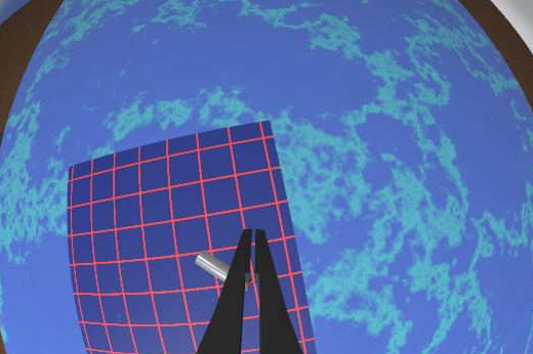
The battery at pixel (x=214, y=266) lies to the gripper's left.
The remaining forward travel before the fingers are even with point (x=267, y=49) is 7.9 inches.
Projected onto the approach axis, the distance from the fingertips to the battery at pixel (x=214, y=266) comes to 2.1 inches.
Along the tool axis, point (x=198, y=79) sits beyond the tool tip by 6.9 inches.
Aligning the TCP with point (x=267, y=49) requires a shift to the right.
